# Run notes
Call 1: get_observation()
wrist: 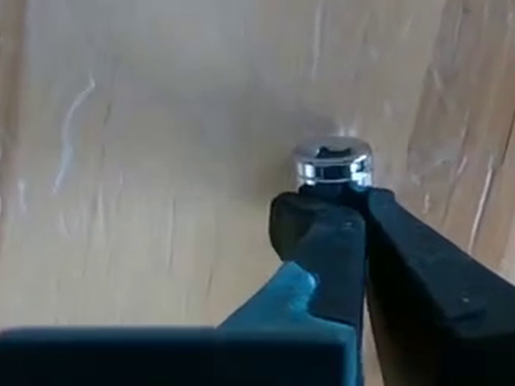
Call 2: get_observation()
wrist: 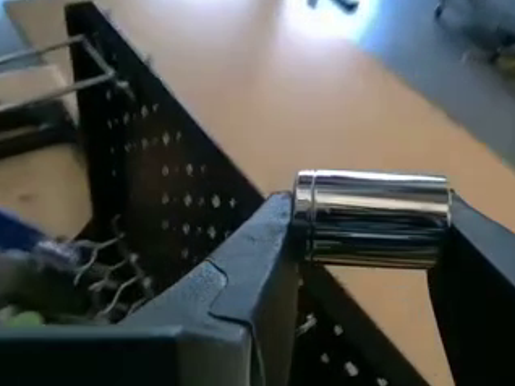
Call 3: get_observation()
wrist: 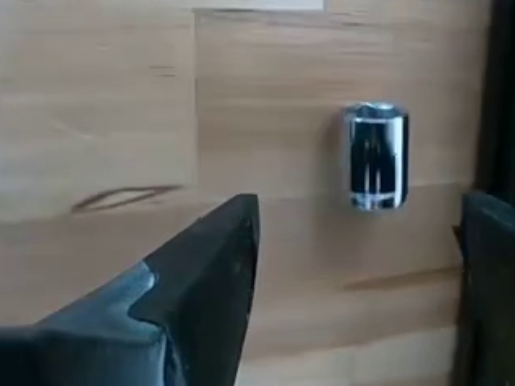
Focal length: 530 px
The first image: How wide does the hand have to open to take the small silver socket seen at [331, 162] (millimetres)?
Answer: Maybe 16 millimeters.
